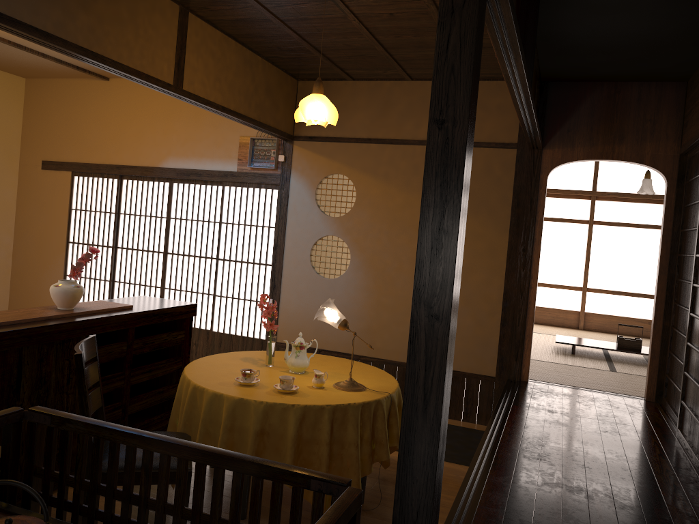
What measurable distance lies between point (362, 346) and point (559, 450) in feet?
8.12

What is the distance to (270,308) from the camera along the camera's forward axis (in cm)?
389

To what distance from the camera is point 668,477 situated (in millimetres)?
3226

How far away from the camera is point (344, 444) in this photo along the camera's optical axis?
3.19 metres

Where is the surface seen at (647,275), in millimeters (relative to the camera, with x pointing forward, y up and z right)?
(12582, -641, 6195)

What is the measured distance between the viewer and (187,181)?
6.44m

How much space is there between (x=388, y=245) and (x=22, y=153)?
15.2ft

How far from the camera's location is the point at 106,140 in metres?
6.74

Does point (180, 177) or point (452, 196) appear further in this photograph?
point (180, 177)

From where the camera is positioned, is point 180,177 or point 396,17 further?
point 180,177

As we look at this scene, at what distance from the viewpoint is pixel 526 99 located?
347 centimetres

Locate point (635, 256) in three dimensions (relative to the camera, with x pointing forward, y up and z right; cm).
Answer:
(1267, -25, 598)

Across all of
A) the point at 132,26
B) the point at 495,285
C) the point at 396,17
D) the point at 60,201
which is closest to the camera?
the point at 132,26

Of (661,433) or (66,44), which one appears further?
(661,433)

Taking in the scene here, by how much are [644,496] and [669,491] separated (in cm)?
19

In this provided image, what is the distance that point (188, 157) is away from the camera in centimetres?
638

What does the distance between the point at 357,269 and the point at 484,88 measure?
6.60 ft

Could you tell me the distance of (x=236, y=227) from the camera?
26.8ft

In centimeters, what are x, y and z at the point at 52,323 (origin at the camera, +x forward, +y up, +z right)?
(324, -42, -159)

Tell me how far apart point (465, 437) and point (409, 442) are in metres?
3.61

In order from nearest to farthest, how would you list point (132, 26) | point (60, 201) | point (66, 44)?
1. point (66, 44)
2. point (132, 26)
3. point (60, 201)

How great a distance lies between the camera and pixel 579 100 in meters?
5.09

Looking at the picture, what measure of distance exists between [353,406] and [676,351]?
283 centimetres
